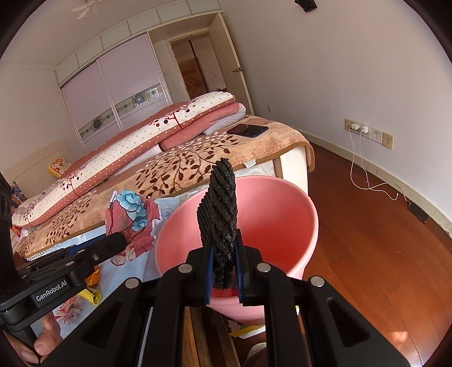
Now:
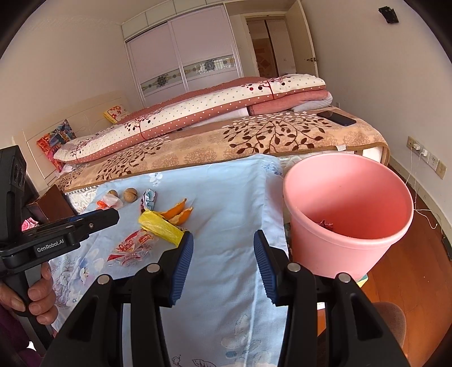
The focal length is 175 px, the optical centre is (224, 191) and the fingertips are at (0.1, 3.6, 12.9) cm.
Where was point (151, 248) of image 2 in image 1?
[79, 307]
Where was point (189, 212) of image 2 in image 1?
[99, 274]
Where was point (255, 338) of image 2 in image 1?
out of view
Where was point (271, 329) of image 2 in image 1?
out of view
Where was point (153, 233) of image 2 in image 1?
[77, 296]
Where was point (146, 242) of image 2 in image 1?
[74, 303]
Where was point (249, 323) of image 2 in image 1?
out of view
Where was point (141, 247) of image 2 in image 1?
[73, 307]
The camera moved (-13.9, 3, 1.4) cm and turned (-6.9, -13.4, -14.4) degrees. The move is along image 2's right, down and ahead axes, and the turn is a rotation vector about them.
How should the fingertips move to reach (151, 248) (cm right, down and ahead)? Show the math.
Same point in image 1: (79, 307)
Lens distortion: too large to triangulate
Estimated depth ≈ 23.7 cm
Right of the camera ≈ -11.0 cm
Down from the camera ≈ 8.5 cm
Offset = (right, down, depth) − fingertips = (-11.0, 8.5, 23.7) − (0.1, 3.6, 12.9) = (-11.1, 4.9, 10.8) cm
Between the fingers? no
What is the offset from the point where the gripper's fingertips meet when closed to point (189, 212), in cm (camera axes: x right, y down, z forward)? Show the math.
Same point in image 1: (99, 274)
Lens distortion: too large to triangulate
Estimated depth ≈ 27.5 cm
Right of the camera = (x − centre x) × depth / focal length = (189 − 224) × 27.5 / 175 = -5.5 cm
Down from the camera = (y − centre y) × depth / focal length = (212 − 191) × 27.5 / 175 = 3.3 cm
Offset = (right, down, depth) − fingertips = (-5.5, 3.3, 27.5) − (0.1, 3.6, 12.9) = (-5.6, -0.3, 14.6) cm
Between the fingers? no
